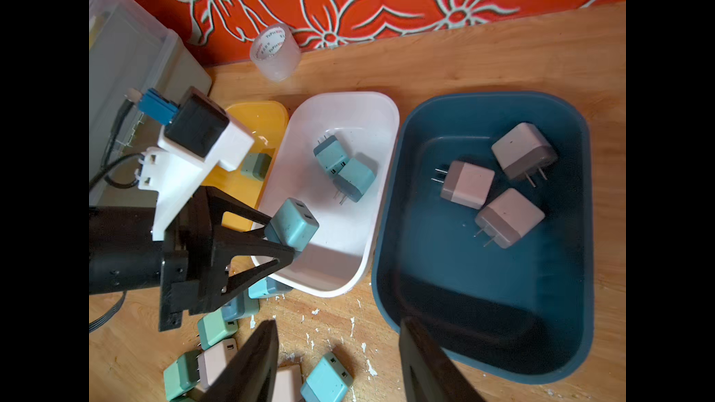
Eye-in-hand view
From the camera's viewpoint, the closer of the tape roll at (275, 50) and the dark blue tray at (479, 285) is the dark blue tray.
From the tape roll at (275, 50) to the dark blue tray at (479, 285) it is 54.1 centimeters.
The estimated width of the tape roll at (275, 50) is 9.2 centimeters.
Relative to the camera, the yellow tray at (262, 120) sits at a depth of 42.7 centimeters.
